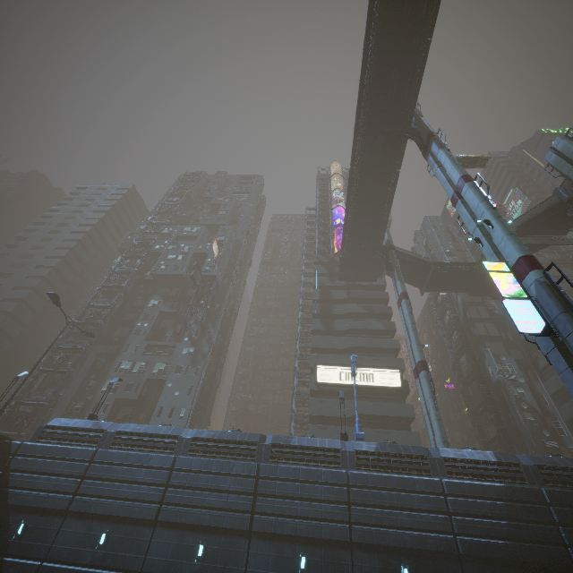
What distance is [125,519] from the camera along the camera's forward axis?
18.1 metres

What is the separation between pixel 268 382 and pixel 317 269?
31.2 m

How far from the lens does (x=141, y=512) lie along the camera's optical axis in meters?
18.1

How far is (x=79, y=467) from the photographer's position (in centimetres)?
2006

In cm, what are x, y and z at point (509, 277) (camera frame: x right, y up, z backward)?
(1119, 43, -1435)

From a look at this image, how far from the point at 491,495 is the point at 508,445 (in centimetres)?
1756

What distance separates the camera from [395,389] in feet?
112

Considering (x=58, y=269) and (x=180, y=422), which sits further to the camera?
(x=58, y=269)

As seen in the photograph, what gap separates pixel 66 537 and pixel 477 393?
146 ft

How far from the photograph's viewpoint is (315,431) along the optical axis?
31.9 m

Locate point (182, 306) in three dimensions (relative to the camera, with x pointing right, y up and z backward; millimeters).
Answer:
(-18510, -3575, -50844)

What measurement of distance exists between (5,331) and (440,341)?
75.6 m

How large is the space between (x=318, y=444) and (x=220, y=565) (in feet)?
28.9

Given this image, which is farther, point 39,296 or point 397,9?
point 39,296

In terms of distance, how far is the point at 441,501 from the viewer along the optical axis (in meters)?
17.8

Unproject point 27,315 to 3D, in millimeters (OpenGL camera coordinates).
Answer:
(-48090, -5399, -53156)

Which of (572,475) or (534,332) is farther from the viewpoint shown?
(572,475)

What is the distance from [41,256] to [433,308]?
260 ft

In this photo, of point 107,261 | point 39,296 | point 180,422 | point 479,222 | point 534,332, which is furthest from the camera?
point 107,261

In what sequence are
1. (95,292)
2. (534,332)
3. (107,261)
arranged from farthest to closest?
1. (107,261)
2. (95,292)
3. (534,332)

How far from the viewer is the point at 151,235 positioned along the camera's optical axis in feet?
211

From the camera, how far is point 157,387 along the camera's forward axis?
1657 inches

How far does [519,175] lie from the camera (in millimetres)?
76125
